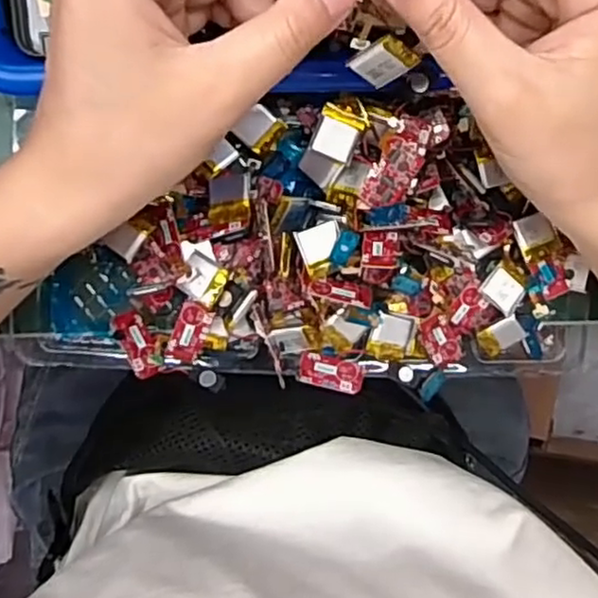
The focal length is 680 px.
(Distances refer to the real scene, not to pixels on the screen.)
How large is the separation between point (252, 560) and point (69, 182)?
0.649 ft

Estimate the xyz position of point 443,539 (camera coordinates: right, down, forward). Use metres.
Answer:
(0.070, 0.116, 0.324)

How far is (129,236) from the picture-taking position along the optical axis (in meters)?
0.289

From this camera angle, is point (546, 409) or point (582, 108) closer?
point (582, 108)

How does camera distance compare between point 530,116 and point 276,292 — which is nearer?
point 530,116

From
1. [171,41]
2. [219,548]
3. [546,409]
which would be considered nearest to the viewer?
[171,41]

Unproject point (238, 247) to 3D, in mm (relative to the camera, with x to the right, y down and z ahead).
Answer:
(-26, -22, 297)

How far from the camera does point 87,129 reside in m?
0.212

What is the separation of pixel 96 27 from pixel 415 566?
0.856 ft

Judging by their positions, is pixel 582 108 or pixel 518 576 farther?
pixel 518 576

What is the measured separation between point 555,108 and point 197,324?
16.9 centimetres

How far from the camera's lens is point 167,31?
205mm

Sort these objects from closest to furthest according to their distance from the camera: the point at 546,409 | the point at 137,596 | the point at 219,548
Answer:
the point at 137,596 < the point at 219,548 < the point at 546,409

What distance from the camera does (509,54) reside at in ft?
0.678

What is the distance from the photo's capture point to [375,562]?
32.3cm

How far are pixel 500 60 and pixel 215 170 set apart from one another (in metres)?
0.136

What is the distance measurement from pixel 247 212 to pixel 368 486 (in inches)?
6.44

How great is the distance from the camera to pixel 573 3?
0.201 metres

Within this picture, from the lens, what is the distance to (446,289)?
0.305 meters

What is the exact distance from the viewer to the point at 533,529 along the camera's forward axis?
309 mm

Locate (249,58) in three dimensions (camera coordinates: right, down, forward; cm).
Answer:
(-1.5, -7.2, 20.4)

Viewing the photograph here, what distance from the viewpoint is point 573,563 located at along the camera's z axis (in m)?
0.285

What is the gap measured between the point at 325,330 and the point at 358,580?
4.51 inches
